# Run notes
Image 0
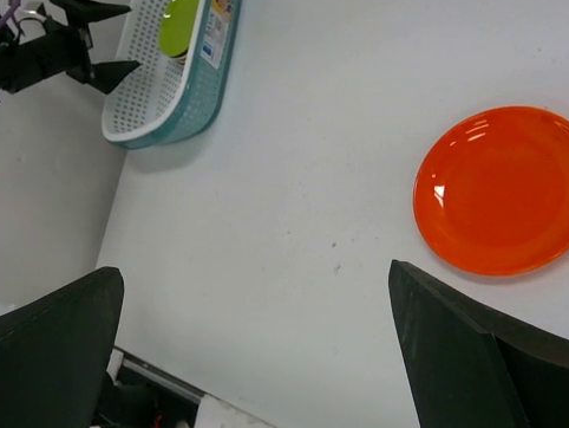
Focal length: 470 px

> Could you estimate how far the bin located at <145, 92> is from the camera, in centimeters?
84
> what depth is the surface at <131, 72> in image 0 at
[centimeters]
76
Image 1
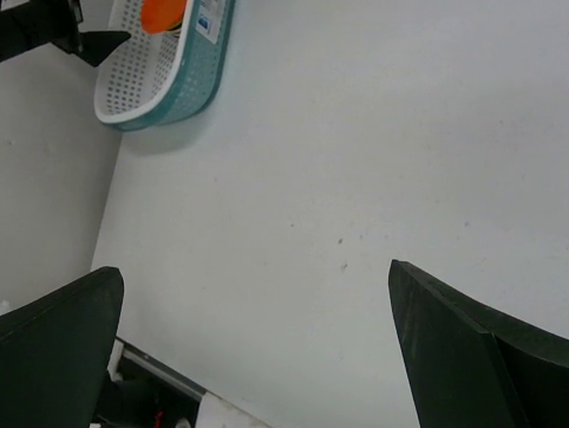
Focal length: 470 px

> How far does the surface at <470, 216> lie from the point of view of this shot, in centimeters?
39
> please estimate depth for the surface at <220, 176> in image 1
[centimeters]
62
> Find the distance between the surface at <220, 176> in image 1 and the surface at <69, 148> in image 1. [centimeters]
35
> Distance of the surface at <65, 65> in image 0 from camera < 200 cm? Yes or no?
yes
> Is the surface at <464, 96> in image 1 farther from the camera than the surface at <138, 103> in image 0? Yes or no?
no
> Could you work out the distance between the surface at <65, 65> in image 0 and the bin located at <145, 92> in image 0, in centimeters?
18
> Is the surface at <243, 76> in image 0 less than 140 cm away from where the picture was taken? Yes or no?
yes
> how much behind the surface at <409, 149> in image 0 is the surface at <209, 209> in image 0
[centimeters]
19
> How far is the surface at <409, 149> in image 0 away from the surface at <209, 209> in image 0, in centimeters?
31
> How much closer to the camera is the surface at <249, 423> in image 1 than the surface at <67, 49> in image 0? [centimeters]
17
